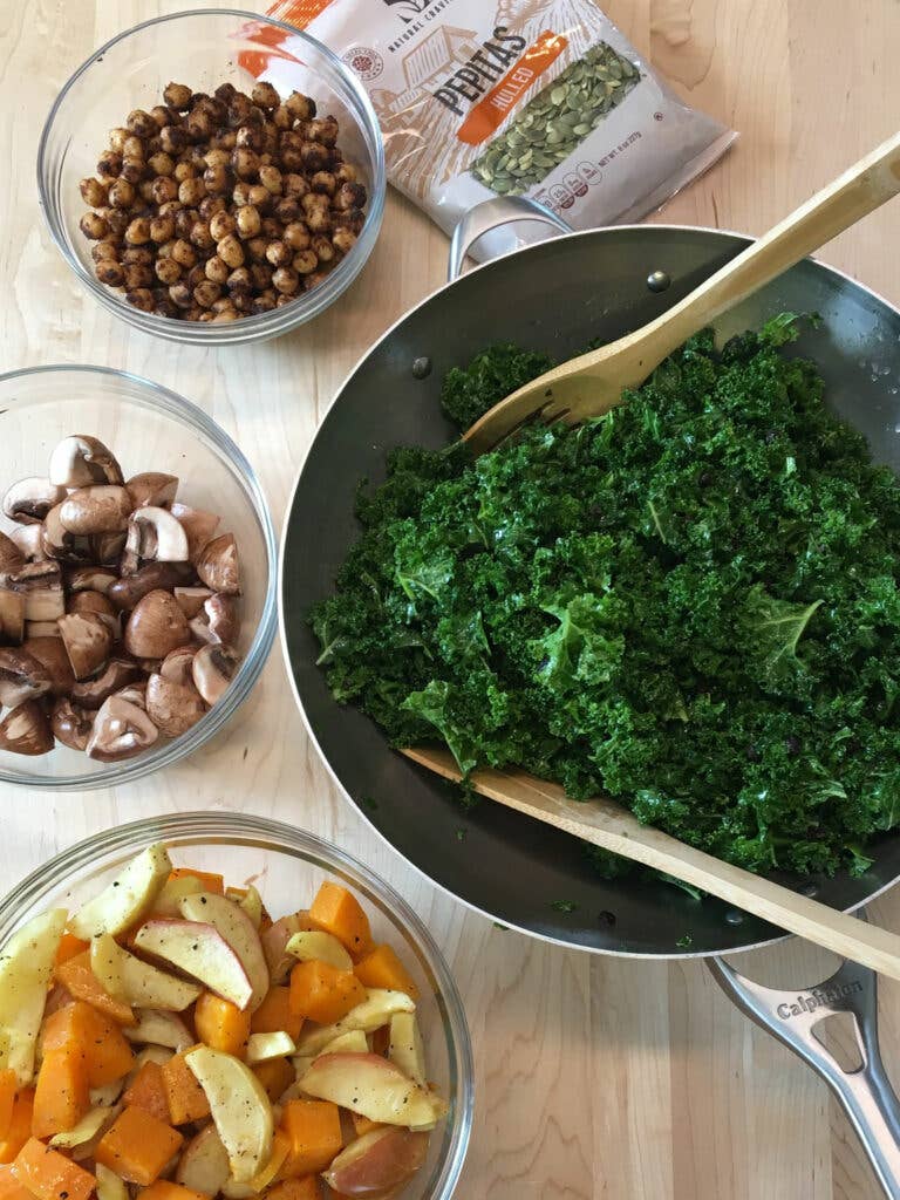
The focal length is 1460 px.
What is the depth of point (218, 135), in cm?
74.9
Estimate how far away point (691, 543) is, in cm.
65.6
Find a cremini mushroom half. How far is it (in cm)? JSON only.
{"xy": [83, 463], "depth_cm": 71.0}
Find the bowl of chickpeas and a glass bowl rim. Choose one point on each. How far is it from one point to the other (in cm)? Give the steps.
Bowl of chickpeas: at (212, 176), depth ≈ 73.5 cm
Glass bowl rim: at (257, 320), depth ≈ 72.5 cm
Gap across the image ≈ 7.8 cm
Depth gap = 73.5 - 72.5 = 1.0 cm
Total distance = √(gap across the image² + depth gap²) = √(7.8² + 1.0²) = 7.9 cm
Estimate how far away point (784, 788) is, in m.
0.644
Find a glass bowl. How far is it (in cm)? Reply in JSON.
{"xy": [200, 70], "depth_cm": 79.5}
